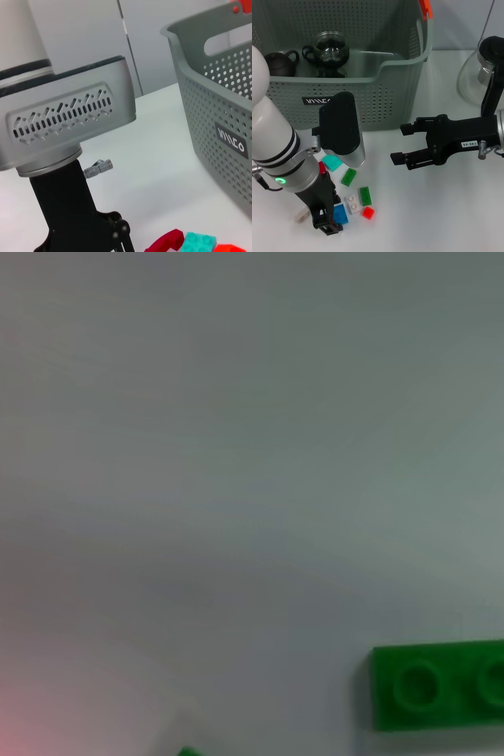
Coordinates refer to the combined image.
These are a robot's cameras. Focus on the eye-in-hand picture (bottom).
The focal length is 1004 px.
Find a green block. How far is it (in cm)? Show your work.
Position in the image: (455, 685)
Edge pixels: (452, 642), (458, 729)
Apparent size = sqrt((458 - 452)^2 + (729 - 642)^2) = 87 px
Real size: about 1.6 cm
Depth = focal length * real size / apparent size = 1004 * 1.6 / 87 = 18.5 cm
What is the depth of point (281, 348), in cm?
21.0
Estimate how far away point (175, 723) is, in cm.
19.1
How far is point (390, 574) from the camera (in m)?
0.20
